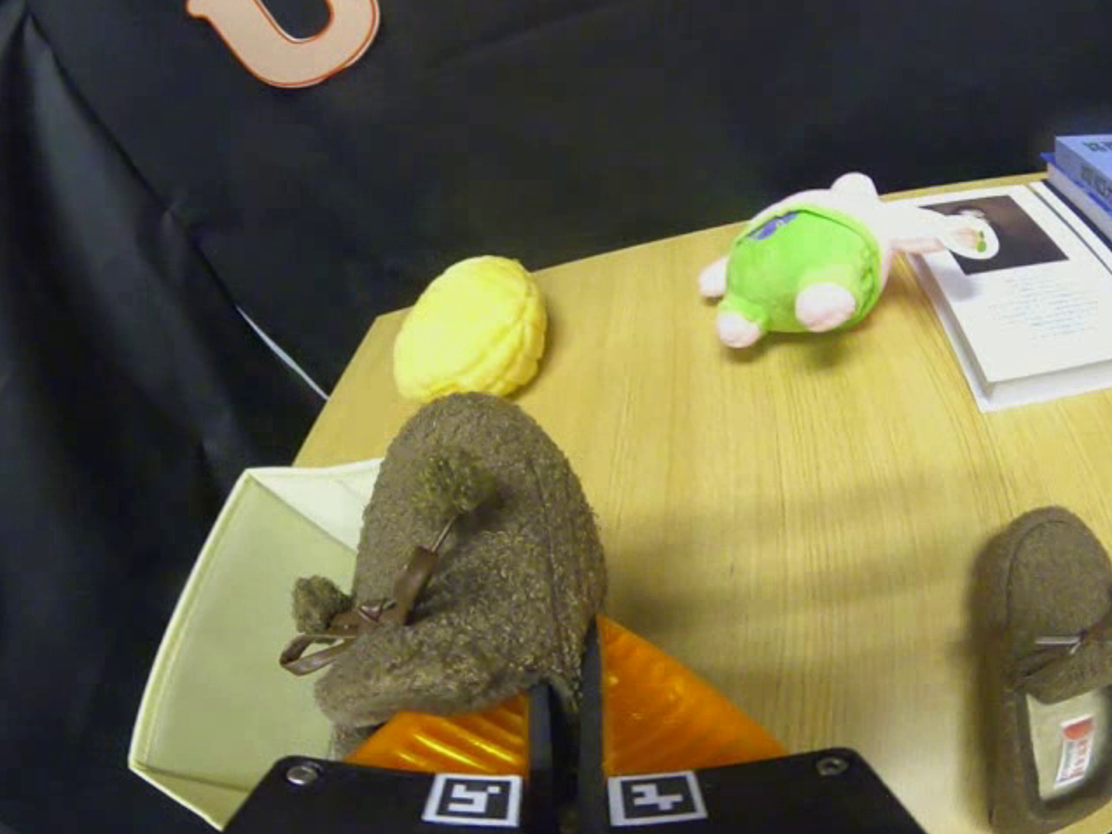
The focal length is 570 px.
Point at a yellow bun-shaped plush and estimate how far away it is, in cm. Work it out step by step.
Position in the image: (471, 338)
Edge pixels: (399, 333), (545, 322)
Size in the image = √((545 − 399)² + (333 − 322)²) = 146 px
True size ≈ 13.6 cm
Distance from the camera = focal length × true size / size in the image = 570 × 13.6 / 146 = 53.1 cm
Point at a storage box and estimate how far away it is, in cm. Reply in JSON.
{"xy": [229, 717], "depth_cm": 24.0}
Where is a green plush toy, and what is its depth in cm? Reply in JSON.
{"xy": [798, 280], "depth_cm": 36.5}
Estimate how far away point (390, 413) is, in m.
0.612
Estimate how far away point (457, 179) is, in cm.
70.9
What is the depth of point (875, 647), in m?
0.255
